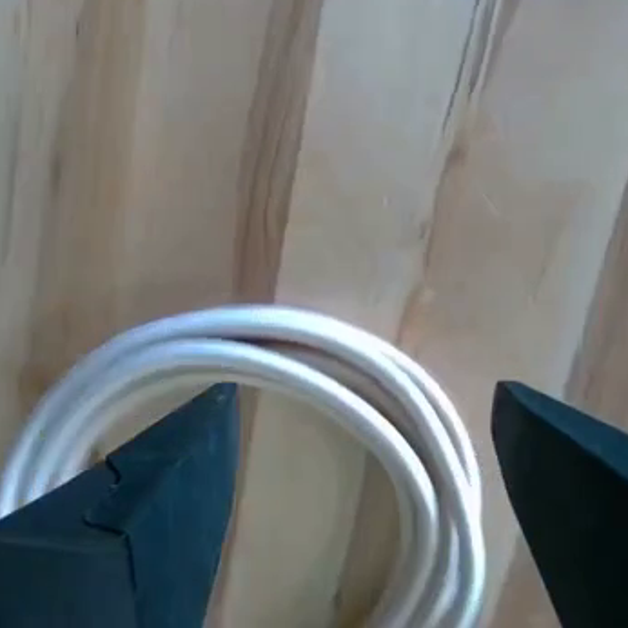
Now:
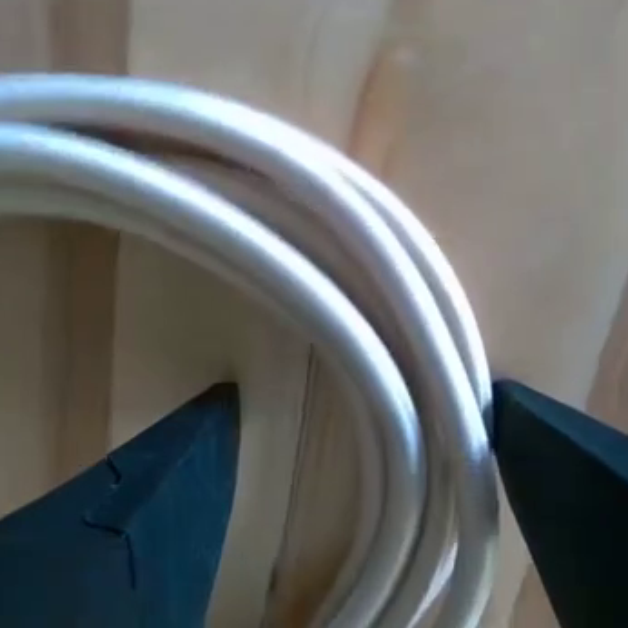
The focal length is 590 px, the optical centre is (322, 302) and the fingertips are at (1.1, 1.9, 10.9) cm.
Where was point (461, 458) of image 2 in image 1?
[461, 520]
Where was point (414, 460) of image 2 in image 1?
[432, 514]
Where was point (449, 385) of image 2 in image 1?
[451, 472]
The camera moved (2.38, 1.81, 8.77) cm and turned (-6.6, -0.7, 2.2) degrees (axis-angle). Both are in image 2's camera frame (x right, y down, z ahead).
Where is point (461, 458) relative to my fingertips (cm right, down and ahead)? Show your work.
Same point in image 1: (461, 520)
Lens distortion: small
Corrected for the turn = (461, 520) rotated by (6.6, 0.7, -2.2) degrees = (470, 441)
Disparity in y = 441 − 458 = -17 px
Pixels from centre = 441 − 302 = 139 px
Depth = (focal length × move down − pixels from centre × move ahead) ÷ disparity = (590 × 1.81 − 139 × 8.77) ÷ (-17) = (1067.9 − 1219.03) ÷ (-17) = -151.13 ÷ (-17) = 8.9 cm
Right of the camera = (x − centre x) × depth ÷ focal length = (461 − 322) × 8.9 ÷ 590 = 2.1 cm
Down from the camera = (y − centre y) × depth ÷ focal length = (458 − 302) × 8.9 ÷ 590 = 2.4 cm
From the fingertips = (right, down, depth) − fingertips = (2.1, 2.4, 8.9) − (1.1, 1.9, 10.9) = (1.0, 0.5, -2.0) cm
Would the fingertips close on that exact spot? yes
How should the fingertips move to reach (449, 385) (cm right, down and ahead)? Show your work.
Same point in image 1: (451, 472)
Lens distortion: small, but the point shifts too little to triangulate reliably
Depth by eye ≈ 9.2 cm
Right of the camera = (x − centre x) × depth ÷ focal length = (449 − 322) × 9.2 ÷ 590 = 2.0 cm
Down from the camera = (y − centre y) × depth ÷ focal length = (385 − 302) × 9.2 ÷ 590 = 1.3 cm
From the fingertips = (right, down, depth) − fingertips = (2.0, 1.3, 9.2) − (1.1, 1.9, 10.9) = (0.9, -0.6, -1.7) cm
Would the fingertips close on that exact spot? maybe
